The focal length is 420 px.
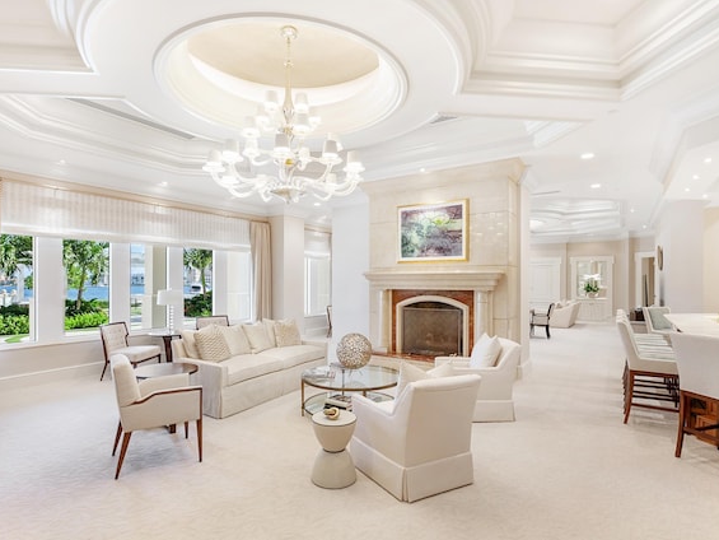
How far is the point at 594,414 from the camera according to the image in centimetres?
452

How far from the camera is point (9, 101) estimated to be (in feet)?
13.2

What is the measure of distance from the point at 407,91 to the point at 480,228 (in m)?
2.91

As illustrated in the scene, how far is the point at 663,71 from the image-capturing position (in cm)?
326

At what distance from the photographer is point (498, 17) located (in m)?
3.00

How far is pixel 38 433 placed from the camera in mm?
3807

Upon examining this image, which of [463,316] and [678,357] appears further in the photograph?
[463,316]

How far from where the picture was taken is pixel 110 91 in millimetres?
3510

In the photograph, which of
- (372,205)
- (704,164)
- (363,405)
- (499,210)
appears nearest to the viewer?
(363,405)

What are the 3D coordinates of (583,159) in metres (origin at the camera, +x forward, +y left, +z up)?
(5.50, -2.89, 1.42)

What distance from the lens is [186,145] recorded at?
5.96m

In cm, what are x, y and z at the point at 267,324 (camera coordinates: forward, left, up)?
(595, 132, -78)

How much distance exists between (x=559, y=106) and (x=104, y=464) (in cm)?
488

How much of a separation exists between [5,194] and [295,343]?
167 inches

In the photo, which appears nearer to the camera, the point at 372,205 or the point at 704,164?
the point at 704,164

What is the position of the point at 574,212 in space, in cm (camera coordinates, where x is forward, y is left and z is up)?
(1132, -572, 154)

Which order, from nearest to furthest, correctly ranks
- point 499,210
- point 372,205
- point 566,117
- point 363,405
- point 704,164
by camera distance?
point 363,405 → point 566,117 → point 704,164 → point 499,210 → point 372,205

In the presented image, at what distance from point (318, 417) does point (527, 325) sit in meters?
4.63

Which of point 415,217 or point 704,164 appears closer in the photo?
point 704,164

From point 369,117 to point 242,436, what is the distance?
356cm

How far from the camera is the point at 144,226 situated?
6734 millimetres

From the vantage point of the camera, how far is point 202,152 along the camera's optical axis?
6069mm

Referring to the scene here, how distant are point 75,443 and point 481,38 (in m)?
4.67
